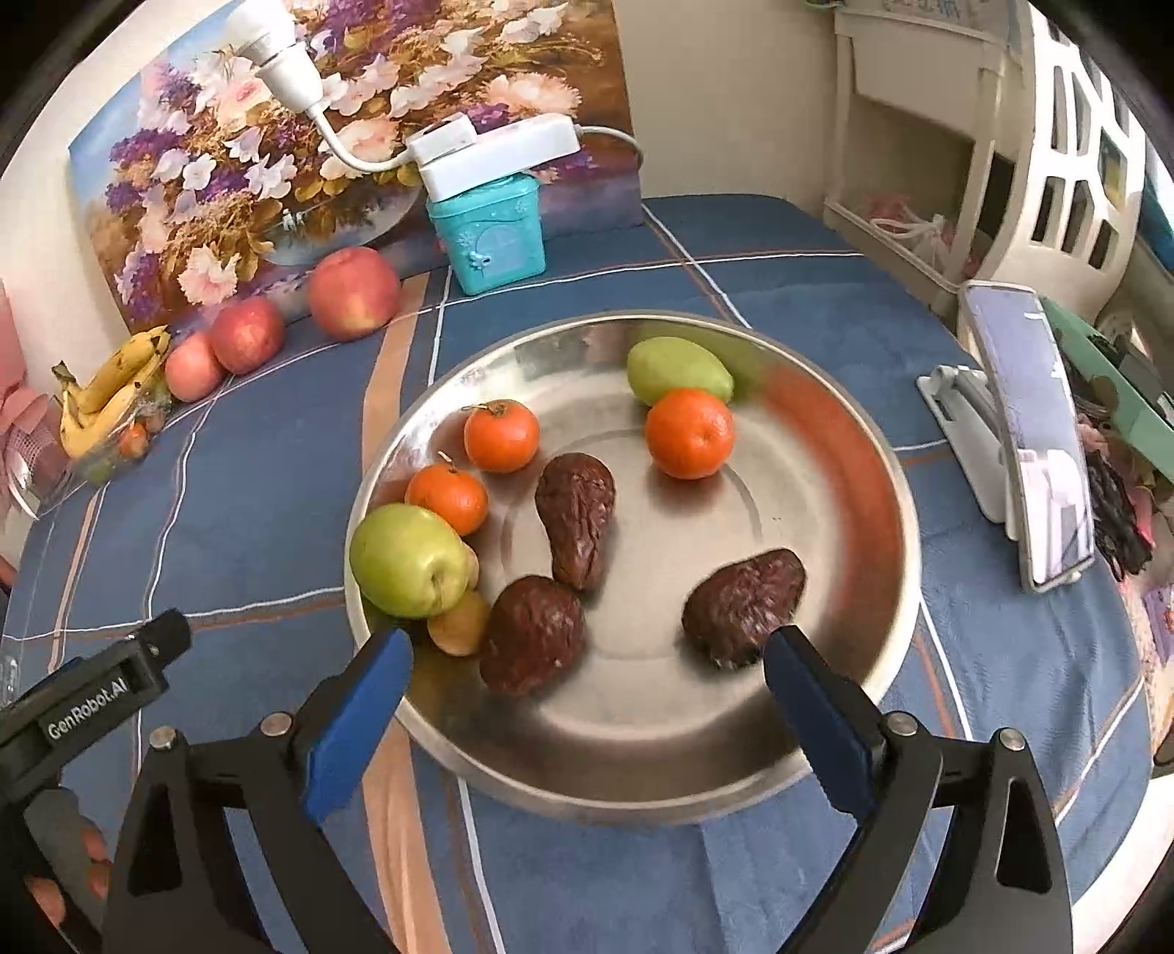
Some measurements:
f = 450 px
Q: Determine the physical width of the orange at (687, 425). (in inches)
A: 1.5 inches.
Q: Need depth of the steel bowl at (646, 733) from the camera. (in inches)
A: 5.6 inches.
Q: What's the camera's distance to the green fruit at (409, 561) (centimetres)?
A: 13.3 centimetres.
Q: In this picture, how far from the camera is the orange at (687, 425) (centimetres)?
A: 17.7 centimetres.
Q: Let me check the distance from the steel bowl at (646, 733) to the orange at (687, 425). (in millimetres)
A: 119 millimetres.
